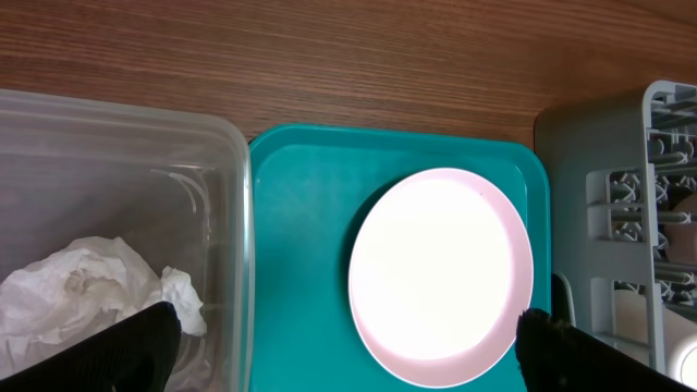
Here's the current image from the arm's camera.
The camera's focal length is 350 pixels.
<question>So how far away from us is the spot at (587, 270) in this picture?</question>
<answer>32.3 cm</answer>
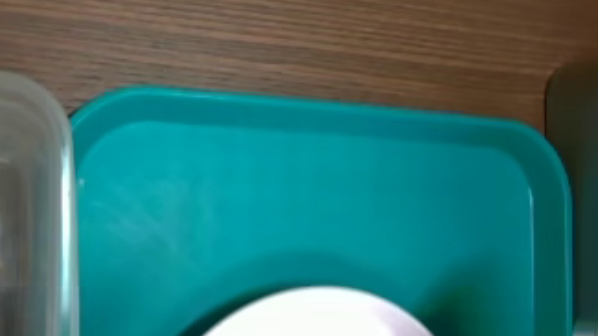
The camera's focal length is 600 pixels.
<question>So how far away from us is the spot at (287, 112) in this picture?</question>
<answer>30.6 cm</answer>
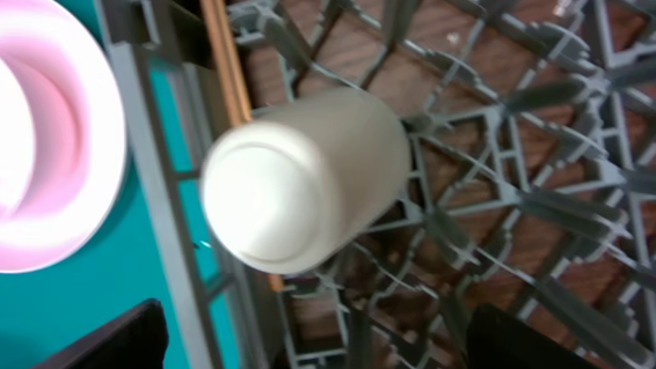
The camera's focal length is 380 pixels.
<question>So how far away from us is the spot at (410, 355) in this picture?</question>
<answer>23.2 cm</answer>
